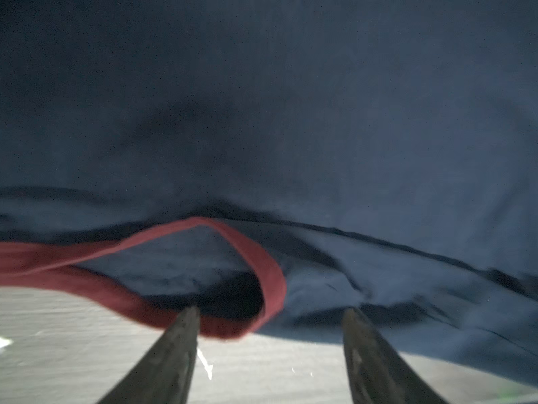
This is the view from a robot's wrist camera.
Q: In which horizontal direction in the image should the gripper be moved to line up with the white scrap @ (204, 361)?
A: Left
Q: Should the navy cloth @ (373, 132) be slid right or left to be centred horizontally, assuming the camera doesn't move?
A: Left
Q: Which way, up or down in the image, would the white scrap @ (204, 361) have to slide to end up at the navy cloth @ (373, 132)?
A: Up
